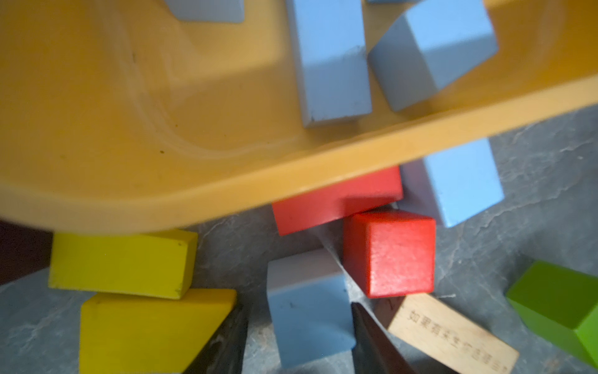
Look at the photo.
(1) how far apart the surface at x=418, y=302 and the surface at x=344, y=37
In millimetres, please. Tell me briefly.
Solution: Approximately 117 mm.
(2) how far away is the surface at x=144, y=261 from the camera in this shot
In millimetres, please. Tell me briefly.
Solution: Around 86 mm.
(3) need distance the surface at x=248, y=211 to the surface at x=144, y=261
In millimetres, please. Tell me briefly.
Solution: ~46 mm
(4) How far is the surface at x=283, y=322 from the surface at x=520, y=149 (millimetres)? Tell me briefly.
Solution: I'd say 156 mm.
